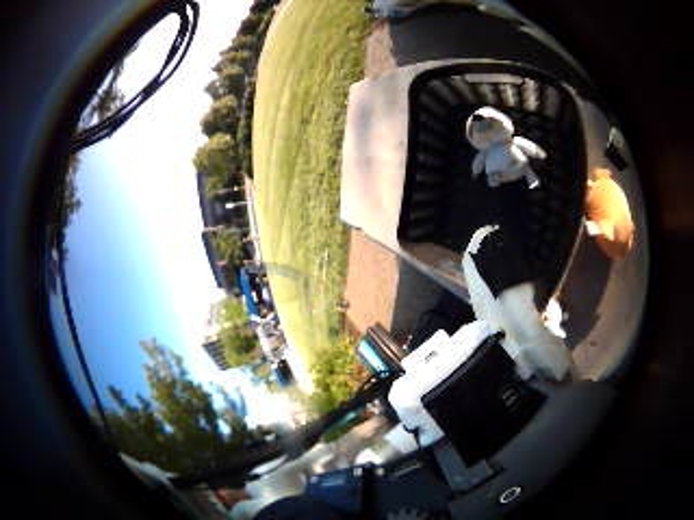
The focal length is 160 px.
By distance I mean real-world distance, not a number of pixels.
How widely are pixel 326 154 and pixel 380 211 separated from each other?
157.4 cm

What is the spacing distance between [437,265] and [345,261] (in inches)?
65.06

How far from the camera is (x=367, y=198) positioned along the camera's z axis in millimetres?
585

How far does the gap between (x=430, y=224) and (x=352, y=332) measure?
220.8 centimetres

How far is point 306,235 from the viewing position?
9.082 feet

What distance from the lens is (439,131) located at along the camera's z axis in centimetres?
27.2

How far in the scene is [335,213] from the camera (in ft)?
6.00

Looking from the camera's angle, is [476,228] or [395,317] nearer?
[476,228]

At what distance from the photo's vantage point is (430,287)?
3.432ft

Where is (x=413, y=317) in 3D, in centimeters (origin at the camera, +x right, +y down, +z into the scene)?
(54.2, 49.9, 123.5)

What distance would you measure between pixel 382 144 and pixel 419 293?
40.22 inches

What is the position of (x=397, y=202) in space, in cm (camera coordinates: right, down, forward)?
(15.8, -16.2, 47.9)

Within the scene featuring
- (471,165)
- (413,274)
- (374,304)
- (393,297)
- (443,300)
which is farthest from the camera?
(374,304)

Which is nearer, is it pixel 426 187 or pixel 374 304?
pixel 426 187

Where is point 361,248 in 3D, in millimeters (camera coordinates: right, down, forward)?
(148, -76, 1615)

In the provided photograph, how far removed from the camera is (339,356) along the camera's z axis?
1.96 metres

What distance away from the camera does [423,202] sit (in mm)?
334

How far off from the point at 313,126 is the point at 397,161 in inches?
81.60

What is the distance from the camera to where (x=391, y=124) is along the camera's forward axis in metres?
0.40

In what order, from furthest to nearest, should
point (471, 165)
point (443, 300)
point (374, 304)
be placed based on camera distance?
point (374, 304) > point (443, 300) > point (471, 165)

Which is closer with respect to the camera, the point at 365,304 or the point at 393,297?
the point at 393,297

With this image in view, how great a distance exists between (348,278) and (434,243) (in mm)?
1654

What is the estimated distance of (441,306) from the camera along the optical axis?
2.050ft
